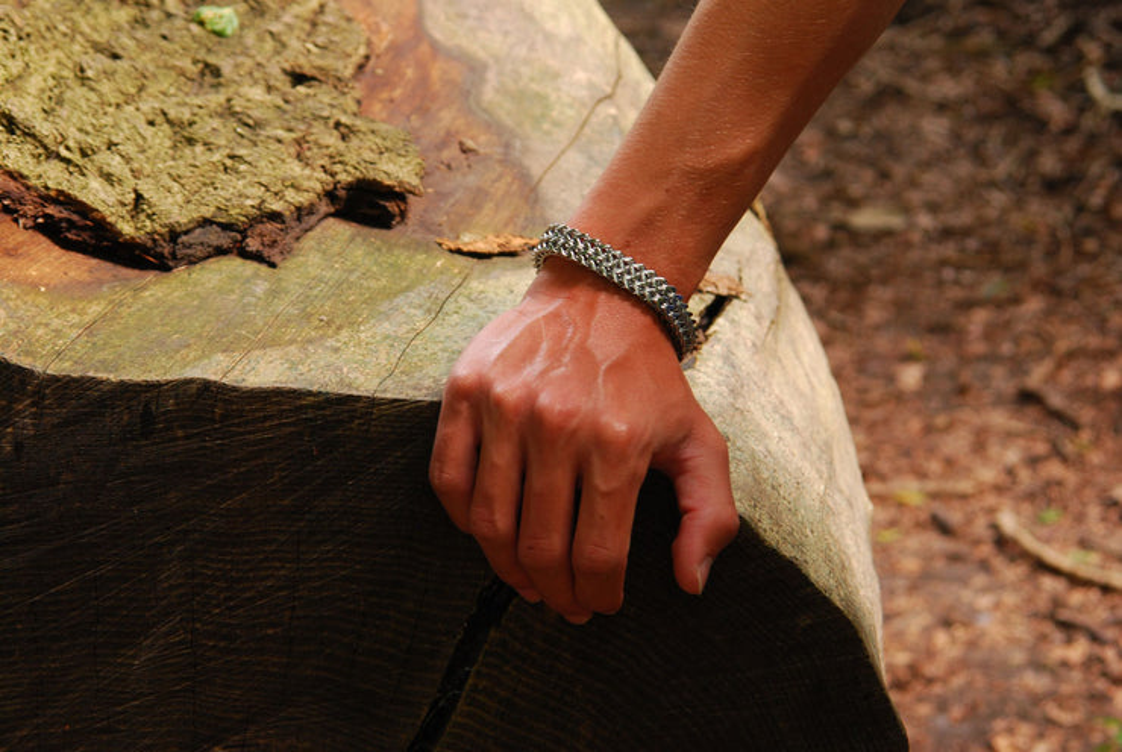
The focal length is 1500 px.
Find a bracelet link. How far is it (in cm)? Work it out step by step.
Position in the image: (623, 279)
Opposite edges: (546, 228), (696, 329)
Apparent size = sqrt((696 - 546)^2 + (329 - 228)^2) = 181 px
Actual size ≈ 6.3 cm
Distance = focal length * actual size / apparent size = 1500 * 6.3 / 181 = 52.2 cm
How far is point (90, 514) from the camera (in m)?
0.541
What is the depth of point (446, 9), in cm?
74.6
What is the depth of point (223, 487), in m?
0.538
